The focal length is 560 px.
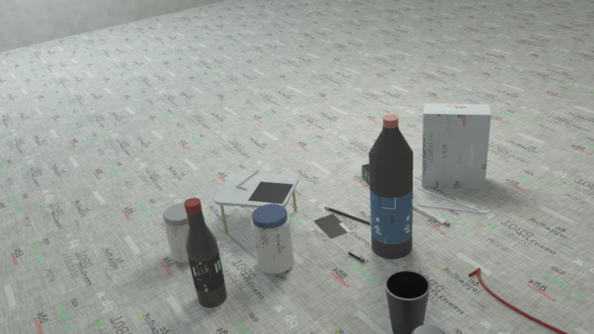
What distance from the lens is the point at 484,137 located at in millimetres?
1328

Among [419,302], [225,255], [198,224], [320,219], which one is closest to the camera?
[419,302]

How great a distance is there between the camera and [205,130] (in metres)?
1.857

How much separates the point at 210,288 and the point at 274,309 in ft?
0.433

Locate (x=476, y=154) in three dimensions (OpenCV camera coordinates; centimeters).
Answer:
(43.2, -3.1, 135.5)

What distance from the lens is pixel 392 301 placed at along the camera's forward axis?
37.84 inches

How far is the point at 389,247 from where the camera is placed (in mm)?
1183

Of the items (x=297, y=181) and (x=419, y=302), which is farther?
(x=297, y=181)

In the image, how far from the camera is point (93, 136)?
6.220 ft

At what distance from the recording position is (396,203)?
1127mm

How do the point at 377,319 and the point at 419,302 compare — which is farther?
the point at 377,319

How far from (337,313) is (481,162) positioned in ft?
1.807

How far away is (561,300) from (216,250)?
65.5 cm

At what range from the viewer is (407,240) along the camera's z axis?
3.887 ft

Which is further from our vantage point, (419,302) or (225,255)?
(225,255)

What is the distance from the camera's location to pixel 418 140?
5.435ft

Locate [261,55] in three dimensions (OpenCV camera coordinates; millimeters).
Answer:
(-157, -496, 2498)

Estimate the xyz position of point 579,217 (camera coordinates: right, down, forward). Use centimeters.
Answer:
(63.7, 11.3, 126.7)

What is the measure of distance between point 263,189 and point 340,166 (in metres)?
0.336

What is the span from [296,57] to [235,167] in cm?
96.2

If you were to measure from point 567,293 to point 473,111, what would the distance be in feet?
1.519

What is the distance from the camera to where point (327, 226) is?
1322 mm

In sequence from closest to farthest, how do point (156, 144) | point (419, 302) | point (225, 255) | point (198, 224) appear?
point (419, 302)
point (198, 224)
point (225, 255)
point (156, 144)
